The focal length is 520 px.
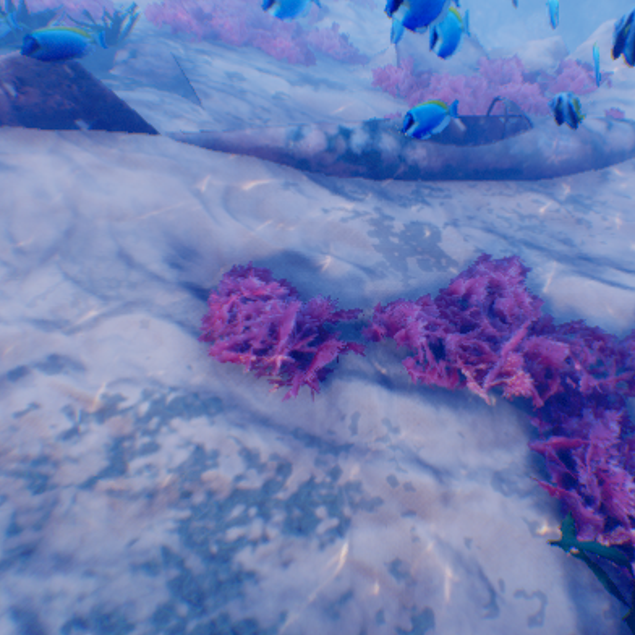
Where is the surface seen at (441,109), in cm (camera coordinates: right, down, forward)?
(100, -167, 394)

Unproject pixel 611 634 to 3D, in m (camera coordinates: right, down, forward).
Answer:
(2.39, 2.55, 4.11)

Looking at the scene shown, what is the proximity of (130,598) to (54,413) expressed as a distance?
67.3 inches

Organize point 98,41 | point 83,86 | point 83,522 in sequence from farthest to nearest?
point 83,86 → point 98,41 → point 83,522

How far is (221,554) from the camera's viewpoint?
14.6 feet

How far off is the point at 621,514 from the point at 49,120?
7602mm

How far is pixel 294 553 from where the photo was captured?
4.51 metres

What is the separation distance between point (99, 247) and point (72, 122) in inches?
77.9

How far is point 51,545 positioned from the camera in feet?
14.5

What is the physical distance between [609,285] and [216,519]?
5601 mm

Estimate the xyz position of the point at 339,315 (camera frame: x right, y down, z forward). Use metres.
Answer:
(0.26, -0.04, 5.53)

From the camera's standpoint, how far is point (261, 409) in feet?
16.9

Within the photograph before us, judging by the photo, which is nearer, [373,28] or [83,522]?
[83,522]

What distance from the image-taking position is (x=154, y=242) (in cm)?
603

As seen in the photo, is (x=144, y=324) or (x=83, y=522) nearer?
(x=83, y=522)

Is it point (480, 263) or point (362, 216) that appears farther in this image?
point (362, 216)

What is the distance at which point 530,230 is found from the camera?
733 centimetres

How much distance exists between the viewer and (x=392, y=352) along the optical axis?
5.63 metres

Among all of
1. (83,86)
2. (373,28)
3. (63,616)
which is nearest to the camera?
(63,616)

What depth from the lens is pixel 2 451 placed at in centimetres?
482

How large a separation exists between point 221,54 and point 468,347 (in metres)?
8.13

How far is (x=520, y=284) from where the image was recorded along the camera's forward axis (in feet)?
18.5

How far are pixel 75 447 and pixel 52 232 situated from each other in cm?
248
